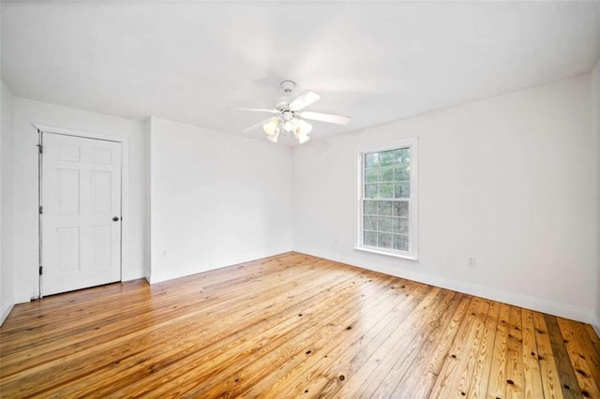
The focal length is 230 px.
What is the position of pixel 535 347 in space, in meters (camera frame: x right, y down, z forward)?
(2.02, 1.27, 1.99)

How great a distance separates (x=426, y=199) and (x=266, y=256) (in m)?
3.31

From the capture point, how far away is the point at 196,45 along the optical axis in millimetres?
1901

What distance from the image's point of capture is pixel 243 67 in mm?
2203

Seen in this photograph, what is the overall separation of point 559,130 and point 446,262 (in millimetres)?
1962

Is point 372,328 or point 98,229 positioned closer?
point 372,328

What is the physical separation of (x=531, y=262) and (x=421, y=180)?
157cm

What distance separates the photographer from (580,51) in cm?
203

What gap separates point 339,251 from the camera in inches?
185

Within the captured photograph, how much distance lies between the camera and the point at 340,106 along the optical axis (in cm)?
313

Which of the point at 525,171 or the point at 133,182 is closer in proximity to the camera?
the point at 525,171

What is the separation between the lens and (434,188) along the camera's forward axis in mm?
3432

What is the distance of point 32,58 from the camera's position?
2.09m

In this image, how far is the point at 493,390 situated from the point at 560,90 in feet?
9.98

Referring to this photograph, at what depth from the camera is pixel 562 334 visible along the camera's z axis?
85.2 inches

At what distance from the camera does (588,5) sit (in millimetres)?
1543

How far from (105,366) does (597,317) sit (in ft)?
14.3

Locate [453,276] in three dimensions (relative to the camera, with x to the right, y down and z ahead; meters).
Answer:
(2.13, 1.08, 3.24)

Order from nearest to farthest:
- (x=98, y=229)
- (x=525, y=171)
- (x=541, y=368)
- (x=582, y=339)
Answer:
1. (x=541, y=368)
2. (x=582, y=339)
3. (x=525, y=171)
4. (x=98, y=229)

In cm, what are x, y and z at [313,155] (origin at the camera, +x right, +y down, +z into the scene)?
(30, -97, 517)

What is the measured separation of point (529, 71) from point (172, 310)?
458cm

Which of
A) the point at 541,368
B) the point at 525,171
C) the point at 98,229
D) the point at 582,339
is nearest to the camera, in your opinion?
the point at 541,368
